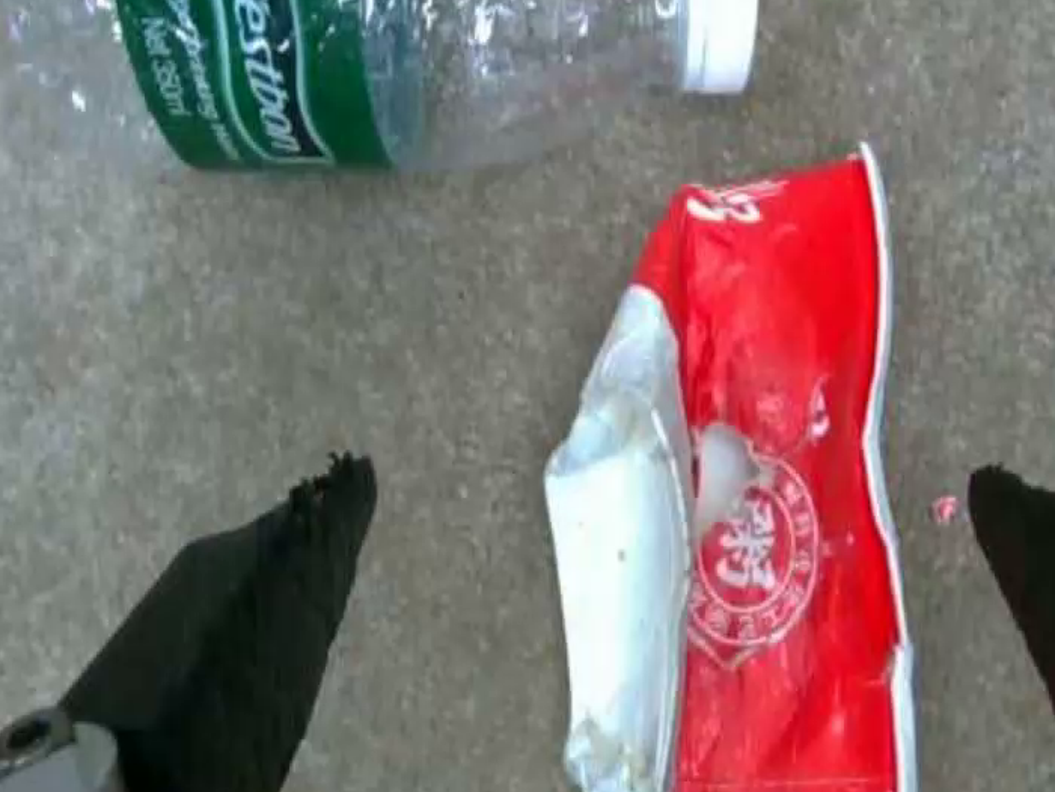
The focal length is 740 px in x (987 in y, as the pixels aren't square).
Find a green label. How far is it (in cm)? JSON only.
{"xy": [240, 30], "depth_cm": 16.5}
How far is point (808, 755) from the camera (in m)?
0.192
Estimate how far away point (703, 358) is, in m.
0.190
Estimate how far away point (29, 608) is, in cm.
22.4
